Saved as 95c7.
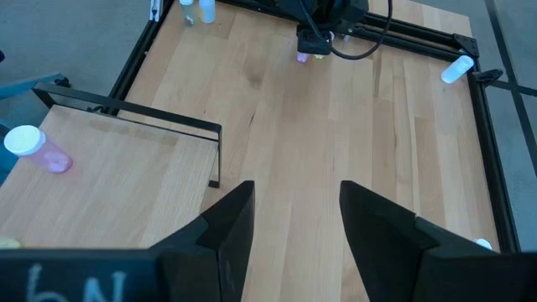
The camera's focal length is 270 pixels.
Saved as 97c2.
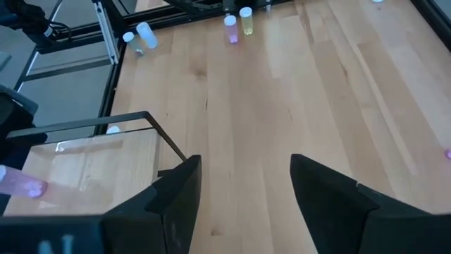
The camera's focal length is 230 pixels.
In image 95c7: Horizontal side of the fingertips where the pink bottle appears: left
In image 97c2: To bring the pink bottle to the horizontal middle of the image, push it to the right.
